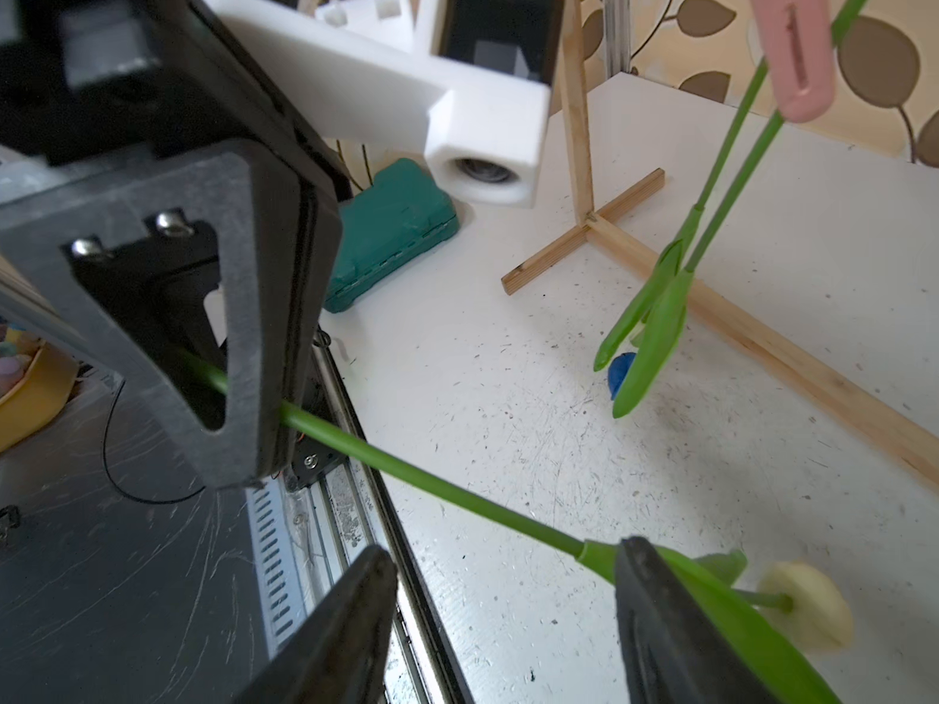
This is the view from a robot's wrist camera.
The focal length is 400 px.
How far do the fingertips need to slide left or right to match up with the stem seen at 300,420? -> Left: 6 cm.
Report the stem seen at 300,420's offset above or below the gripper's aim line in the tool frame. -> Up: 2 cm.
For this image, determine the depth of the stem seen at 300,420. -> Approx. 11 cm.
